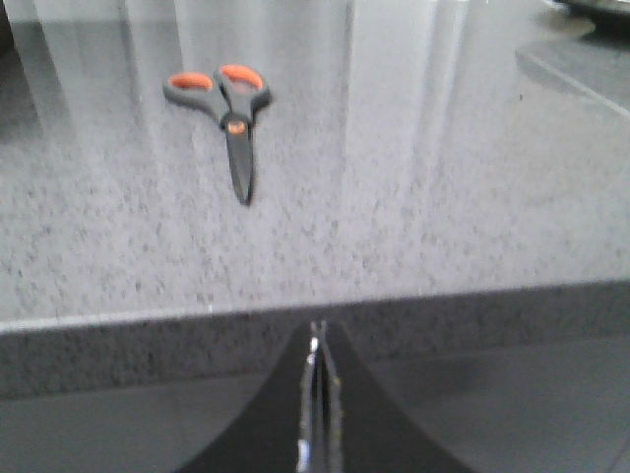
<question>In this picture, how far from the camera is the point at (x=541, y=75)? Reply in plain English.</question>
<answer>Around 45.7 centimetres.</answer>
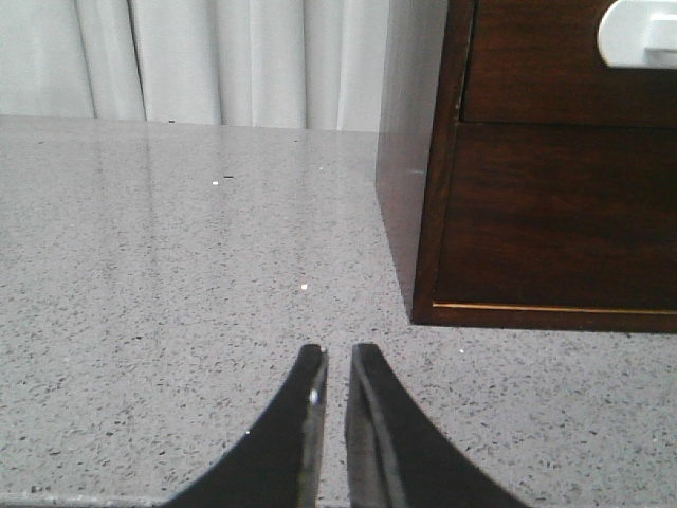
<question>In this picture, how far from the camera is the point at (x=628, y=412)? Reply in plain English.</question>
<answer>Around 24.1 centimetres.</answer>
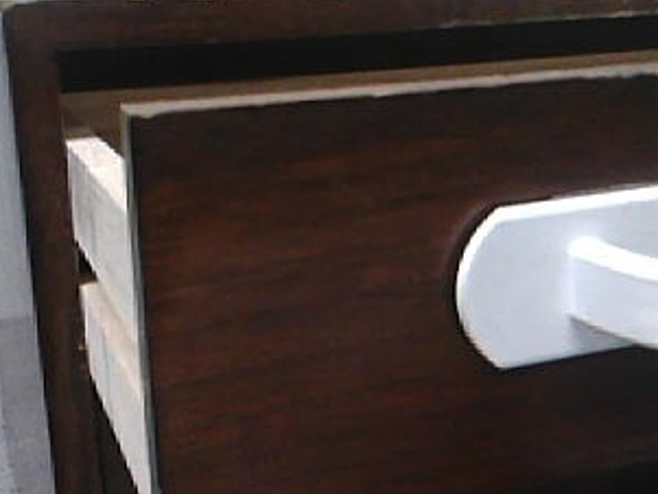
<question>In this picture, how far from the camera is the point at (x=331, y=184)? Reply in plain English.</question>
<answer>Around 17.5 centimetres.</answer>
